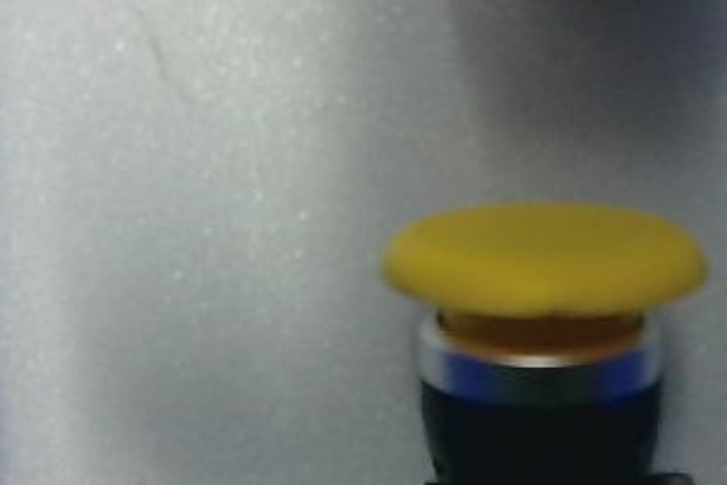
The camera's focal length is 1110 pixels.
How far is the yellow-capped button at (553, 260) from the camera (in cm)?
15.1
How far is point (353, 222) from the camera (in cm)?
17.2
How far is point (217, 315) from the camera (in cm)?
17.4
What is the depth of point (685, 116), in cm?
17.0
